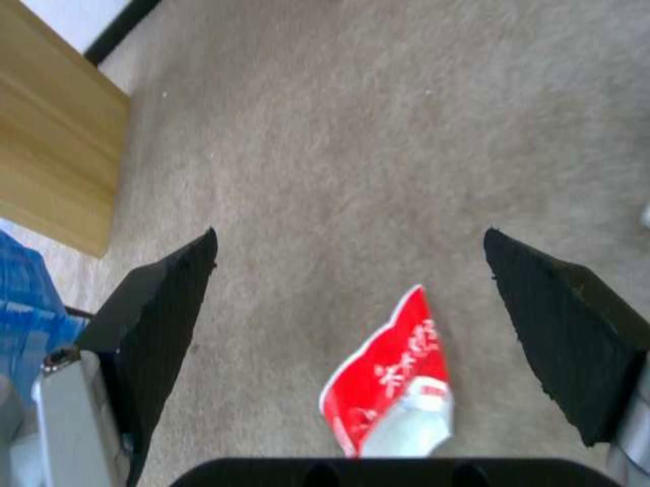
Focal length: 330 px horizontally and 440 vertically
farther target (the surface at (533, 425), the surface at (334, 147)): The surface at (334, 147)
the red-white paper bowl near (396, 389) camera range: 30.7 cm
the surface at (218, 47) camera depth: 74.2 cm
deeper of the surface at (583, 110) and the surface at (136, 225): The surface at (136, 225)
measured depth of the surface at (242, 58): 67.6 cm
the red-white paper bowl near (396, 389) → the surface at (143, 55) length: 100.5 cm
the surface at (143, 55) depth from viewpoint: 94.4 cm
